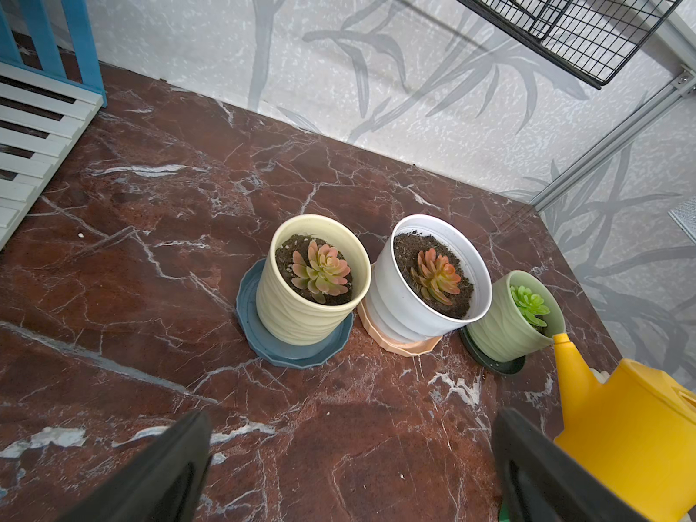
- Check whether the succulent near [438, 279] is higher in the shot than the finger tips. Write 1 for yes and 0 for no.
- 1
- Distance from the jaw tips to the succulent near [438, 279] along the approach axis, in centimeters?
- 22.2 cm
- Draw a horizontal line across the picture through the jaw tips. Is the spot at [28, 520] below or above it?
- Below
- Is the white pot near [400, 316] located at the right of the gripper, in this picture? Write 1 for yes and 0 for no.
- 1
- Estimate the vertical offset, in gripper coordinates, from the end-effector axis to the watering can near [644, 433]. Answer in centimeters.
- Down 15.4 cm
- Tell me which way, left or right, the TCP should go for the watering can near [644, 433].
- Right
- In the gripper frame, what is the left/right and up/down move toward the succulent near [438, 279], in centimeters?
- Right 10.2 cm, down 8.0 cm
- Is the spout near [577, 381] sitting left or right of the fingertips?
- Right
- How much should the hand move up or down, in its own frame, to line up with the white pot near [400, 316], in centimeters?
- Down 10.3 cm
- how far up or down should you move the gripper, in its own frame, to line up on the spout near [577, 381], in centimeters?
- Down 16.8 cm
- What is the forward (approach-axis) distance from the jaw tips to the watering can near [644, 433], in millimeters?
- 100 mm
